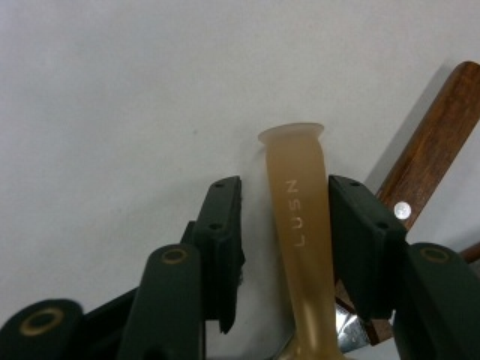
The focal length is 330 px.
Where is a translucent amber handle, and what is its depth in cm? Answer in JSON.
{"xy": [296, 170], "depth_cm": 9.7}
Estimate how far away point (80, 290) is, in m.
0.10
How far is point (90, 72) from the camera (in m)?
0.11
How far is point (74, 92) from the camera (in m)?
0.11
